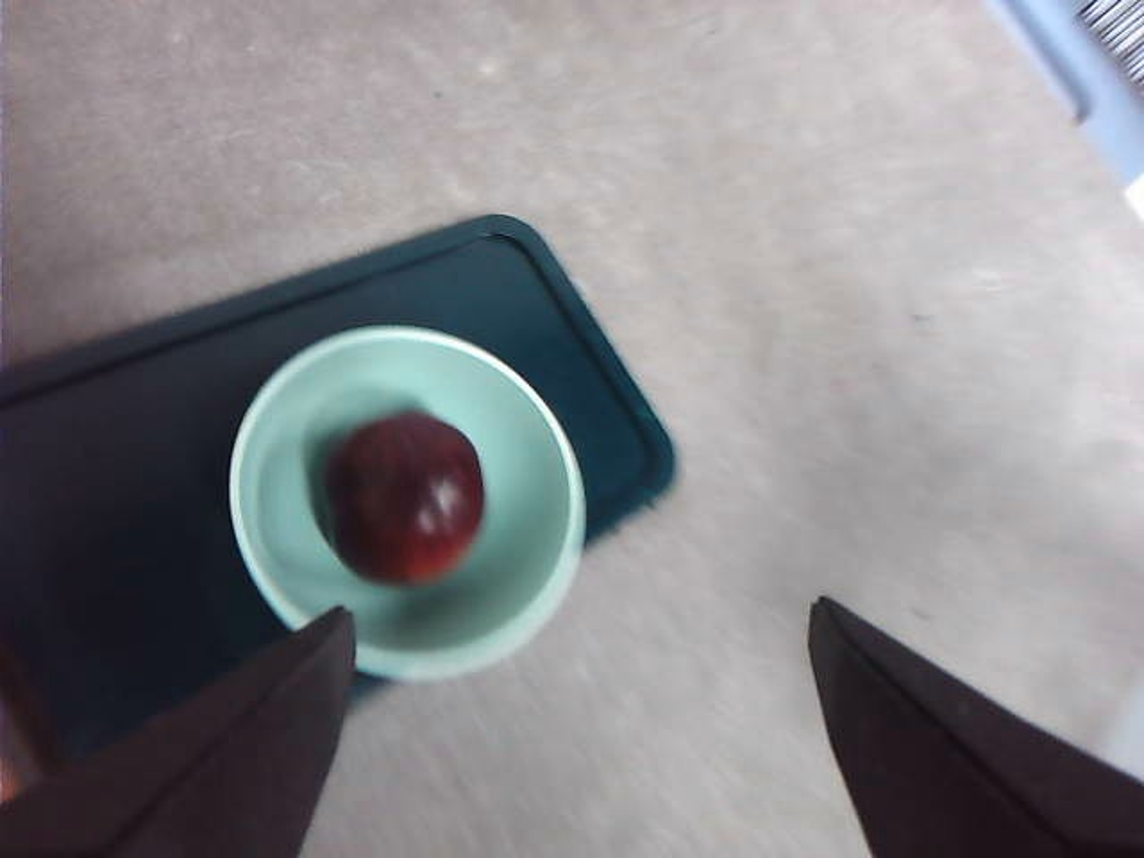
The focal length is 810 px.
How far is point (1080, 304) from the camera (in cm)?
61.9
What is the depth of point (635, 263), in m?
0.443
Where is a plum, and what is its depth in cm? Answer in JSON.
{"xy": [406, 497], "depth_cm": 28.4}
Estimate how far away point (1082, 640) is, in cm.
48.5
